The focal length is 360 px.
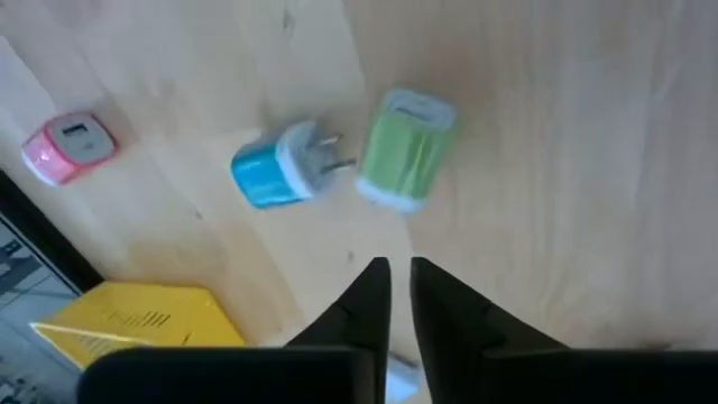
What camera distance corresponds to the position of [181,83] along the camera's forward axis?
174 millimetres

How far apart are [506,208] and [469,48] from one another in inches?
2.84

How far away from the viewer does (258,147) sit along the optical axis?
160mm

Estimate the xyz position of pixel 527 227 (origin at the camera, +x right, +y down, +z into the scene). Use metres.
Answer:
(0.076, 0.009, 0.165)

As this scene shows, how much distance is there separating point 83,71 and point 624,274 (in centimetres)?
28.7

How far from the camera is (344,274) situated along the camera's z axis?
0.232m

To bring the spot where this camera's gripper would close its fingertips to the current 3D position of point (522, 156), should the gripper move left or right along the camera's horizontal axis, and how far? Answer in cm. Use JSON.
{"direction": "right", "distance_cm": 5.4}

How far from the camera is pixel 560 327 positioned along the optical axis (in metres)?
0.202

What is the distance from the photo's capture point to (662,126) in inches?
4.78

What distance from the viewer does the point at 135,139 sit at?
0.696 feet

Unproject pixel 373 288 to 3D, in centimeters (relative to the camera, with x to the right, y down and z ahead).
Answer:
(0.3, 1.8, 8.2)

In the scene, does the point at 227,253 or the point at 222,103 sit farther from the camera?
the point at 227,253

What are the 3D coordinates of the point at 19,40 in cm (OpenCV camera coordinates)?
(-17.9, -8.7, 18.9)

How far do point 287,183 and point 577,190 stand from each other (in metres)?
0.119

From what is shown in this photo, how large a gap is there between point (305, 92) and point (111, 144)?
14.5 centimetres

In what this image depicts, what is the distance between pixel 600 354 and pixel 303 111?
0.148m

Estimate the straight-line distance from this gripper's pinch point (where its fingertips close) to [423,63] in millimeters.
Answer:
76

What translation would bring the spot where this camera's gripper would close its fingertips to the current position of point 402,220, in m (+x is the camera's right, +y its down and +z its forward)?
(0.011, -0.012, 0.077)

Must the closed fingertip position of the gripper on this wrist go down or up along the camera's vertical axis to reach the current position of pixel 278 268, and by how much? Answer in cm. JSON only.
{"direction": "down", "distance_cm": 2.4}

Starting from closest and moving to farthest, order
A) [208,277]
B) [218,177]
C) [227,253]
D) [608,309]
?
[608,309], [218,177], [227,253], [208,277]

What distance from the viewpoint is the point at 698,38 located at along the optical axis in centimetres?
10.4

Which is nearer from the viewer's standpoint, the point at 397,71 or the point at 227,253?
the point at 397,71

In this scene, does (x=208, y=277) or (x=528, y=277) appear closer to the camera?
(x=528, y=277)

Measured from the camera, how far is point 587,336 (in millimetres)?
200

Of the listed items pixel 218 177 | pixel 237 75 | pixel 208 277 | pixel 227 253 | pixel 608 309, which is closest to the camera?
pixel 237 75

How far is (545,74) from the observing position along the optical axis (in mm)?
123

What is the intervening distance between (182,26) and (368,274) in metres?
0.137
